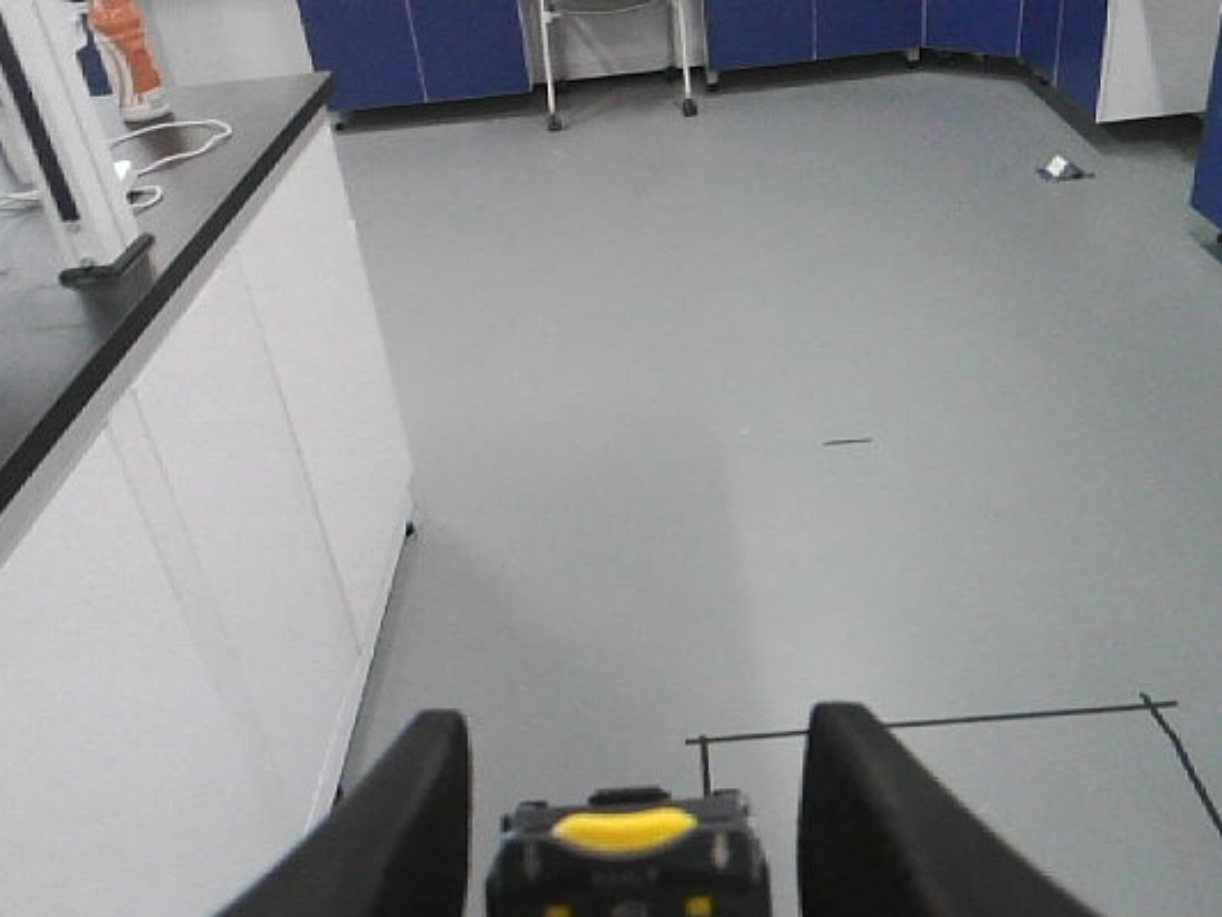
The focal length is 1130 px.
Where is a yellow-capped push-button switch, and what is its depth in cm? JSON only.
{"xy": [633, 831], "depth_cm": 11.3}
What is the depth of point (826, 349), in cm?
246.4
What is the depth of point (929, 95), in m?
3.94
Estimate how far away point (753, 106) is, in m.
4.06
